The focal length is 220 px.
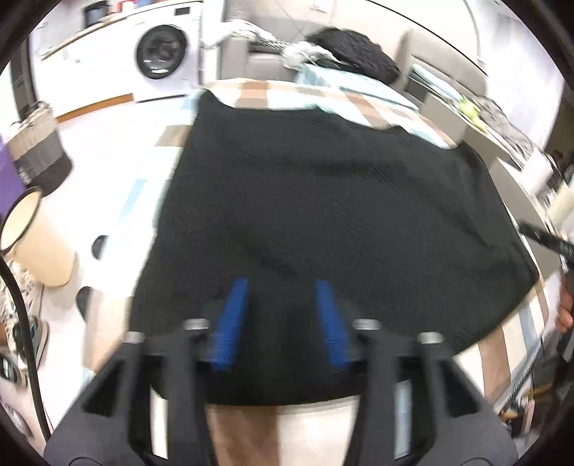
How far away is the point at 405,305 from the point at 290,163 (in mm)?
193

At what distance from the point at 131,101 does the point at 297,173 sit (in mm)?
2576

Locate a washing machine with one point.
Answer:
(161, 54)

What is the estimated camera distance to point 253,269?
16.1cm

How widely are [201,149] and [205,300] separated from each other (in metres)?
0.177

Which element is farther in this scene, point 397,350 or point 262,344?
point 262,344

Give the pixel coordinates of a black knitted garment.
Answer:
(323, 215)

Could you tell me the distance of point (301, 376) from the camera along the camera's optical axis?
119 millimetres

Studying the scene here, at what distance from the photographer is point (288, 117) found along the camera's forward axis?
33.0 cm

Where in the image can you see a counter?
(97,31)

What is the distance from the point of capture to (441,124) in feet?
2.800

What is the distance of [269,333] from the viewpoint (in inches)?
5.23

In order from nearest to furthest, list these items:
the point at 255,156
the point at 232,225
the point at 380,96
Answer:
the point at 232,225, the point at 255,156, the point at 380,96

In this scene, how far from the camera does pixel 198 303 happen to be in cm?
13.5

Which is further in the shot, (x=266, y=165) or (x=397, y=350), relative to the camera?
(x=266, y=165)

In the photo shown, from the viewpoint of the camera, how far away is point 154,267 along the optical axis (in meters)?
0.147

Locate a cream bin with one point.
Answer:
[32, 237]

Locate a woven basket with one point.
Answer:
(40, 151)

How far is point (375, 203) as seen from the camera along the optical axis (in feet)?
0.754

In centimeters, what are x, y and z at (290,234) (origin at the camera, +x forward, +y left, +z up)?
(18.5, -0.7, -0.7)

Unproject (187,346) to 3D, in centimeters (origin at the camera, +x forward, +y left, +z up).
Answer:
(6.4, 3.3, -4.2)

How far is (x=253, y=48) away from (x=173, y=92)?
2.778 ft
